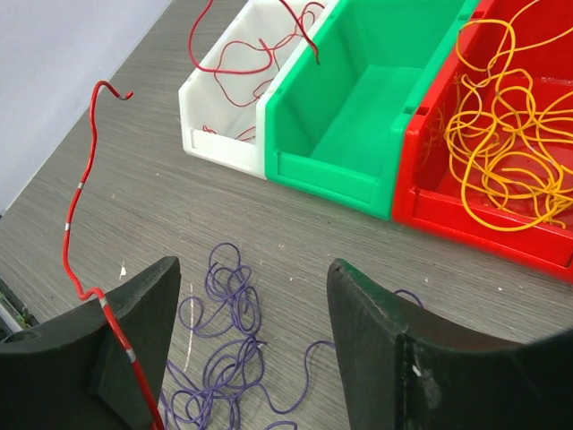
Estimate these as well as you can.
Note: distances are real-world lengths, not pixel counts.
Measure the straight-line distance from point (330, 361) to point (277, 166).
about 16.3 cm
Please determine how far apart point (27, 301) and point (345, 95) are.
about 44.1 cm
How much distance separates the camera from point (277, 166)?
about 33.7 cm
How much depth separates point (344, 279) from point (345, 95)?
about 26.9 cm
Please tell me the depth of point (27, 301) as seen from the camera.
about 44.8 cm
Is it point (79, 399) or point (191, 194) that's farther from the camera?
point (191, 194)
